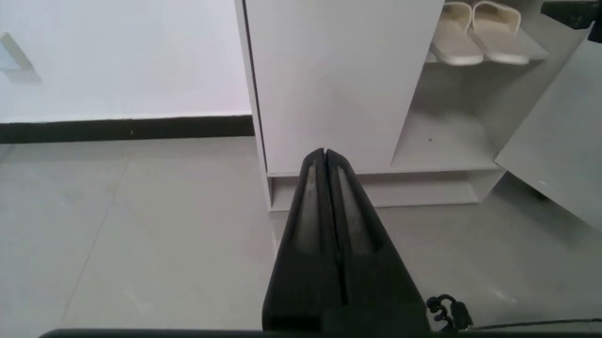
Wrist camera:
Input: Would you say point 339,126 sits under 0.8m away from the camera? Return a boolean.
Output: true
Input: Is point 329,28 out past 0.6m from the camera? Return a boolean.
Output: false
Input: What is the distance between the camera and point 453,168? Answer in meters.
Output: 0.642m
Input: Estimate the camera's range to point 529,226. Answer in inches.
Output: 28.6in
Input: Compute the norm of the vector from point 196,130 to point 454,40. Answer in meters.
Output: 0.663m
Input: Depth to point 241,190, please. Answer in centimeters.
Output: 77.9cm
